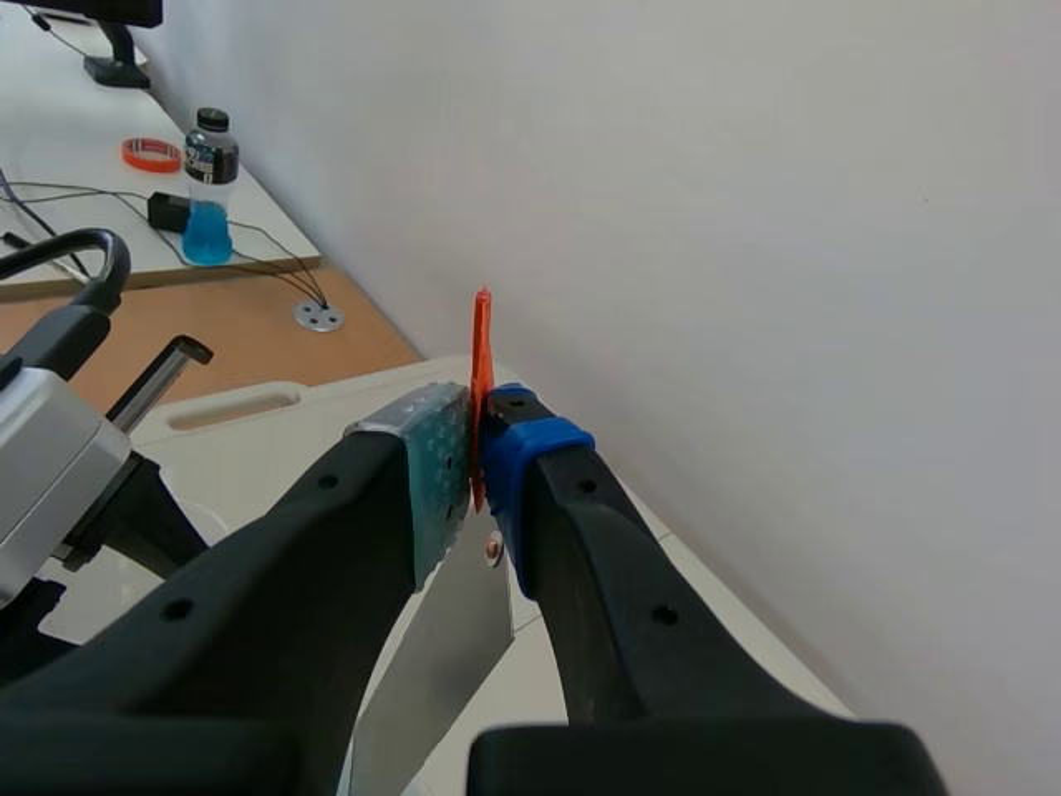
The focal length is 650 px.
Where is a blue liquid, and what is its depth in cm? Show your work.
Position in the image: (208, 241)
Endpoints: (207, 203), (207, 264)
Span in pixels = 264 - 203 = 61 px
Real span: about 9.3 cm
Distance = focal length * real span / span in pixels = 650 * 9.3 / 61 = 99.1 cm
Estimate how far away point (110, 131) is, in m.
1.160
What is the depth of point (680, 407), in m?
0.697
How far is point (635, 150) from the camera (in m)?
0.661
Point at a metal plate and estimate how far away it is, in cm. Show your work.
Position in the image: (310, 315)
Endpoints: (294, 310), (342, 323)
Span in pixels = sqrt((342 - 294)^2 + (323 - 310)^2) = 50 px
Real span: about 7.3 cm
Distance = focal length * real span / span in pixels = 650 * 7.3 / 50 = 94.9 cm
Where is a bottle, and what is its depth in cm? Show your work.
Position in the image: (211, 153)
Endpoints: (209, 264), (212, 108)
Span in pixels = sqrt((212 - 209)^2 + (264 - 108)^2) = 156 px
Real span: about 22.6 cm
Distance = focal length * real span / span in pixels = 650 * 22.6 / 156 = 94.2 cm
